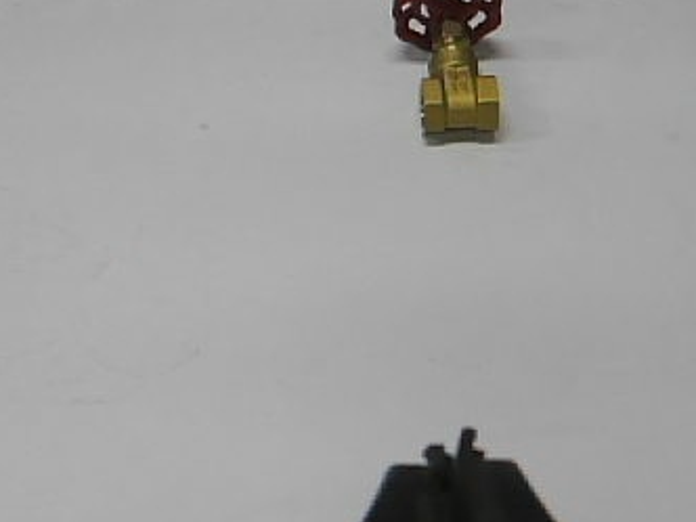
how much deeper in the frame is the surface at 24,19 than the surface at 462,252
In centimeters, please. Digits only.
11.0
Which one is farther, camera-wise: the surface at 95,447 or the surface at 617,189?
surface at 617,189
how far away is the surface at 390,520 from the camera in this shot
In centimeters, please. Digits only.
10.7
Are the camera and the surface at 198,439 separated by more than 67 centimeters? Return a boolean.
false
